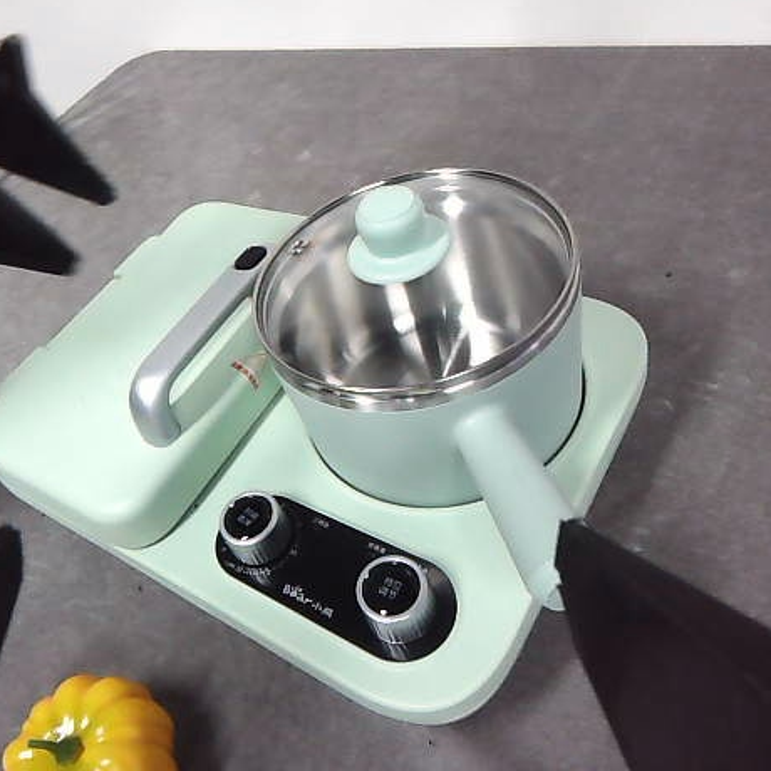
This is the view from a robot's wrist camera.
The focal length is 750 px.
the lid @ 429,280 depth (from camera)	35 cm
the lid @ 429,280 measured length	15 cm
